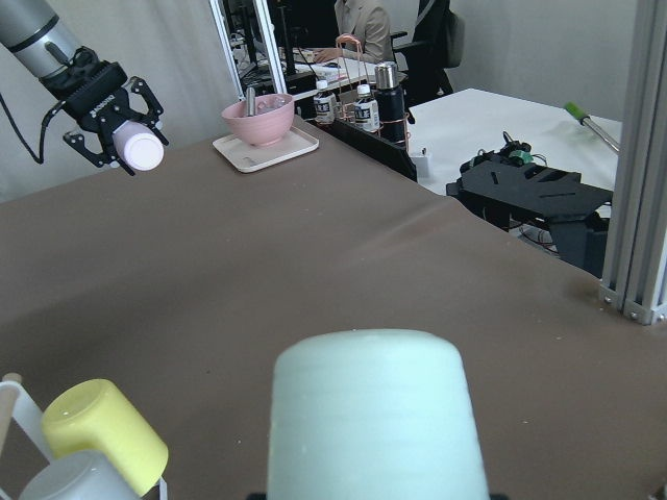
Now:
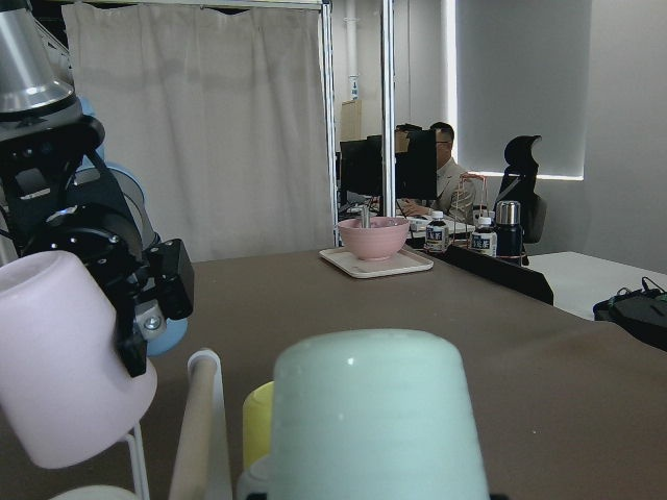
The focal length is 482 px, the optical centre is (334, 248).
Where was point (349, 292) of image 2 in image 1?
[235, 193]
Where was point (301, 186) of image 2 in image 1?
[192, 59]
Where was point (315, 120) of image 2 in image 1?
out of view
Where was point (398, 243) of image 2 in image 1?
[285, 124]
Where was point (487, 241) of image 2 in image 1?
[367, 110]
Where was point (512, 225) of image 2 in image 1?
[392, 89]
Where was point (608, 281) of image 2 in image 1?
[494, 124]
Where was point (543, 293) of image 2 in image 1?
[405, 168]
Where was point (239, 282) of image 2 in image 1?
[132, 197]
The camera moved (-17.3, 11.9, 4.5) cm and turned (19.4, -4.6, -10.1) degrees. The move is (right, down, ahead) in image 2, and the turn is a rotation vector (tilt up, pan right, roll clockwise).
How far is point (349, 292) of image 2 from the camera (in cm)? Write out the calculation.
Same point in image 1: (235, 193)
Lens distortion: small
Without the rotation = (235, 193) rotated by (-19.4, 4.6, 10.1) degrees = (270, 344)
Parallax in x = 270 − 349 = -79 px
Pixels from centre = 270 − 334 = -64 px
Depth = (focal length × move right − pixels from centre × move ahead) / parallax = (482 × (-17.3) − (-64) × 4.5) / (-79) = (-8338.6 − (-288)) / (-79) = -8050.6 / (-79) = 101.9 cm
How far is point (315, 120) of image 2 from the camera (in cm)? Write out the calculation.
Same point in image 1: out of view, so can't triangulate
Estimated depth ≈ 197.5 cm
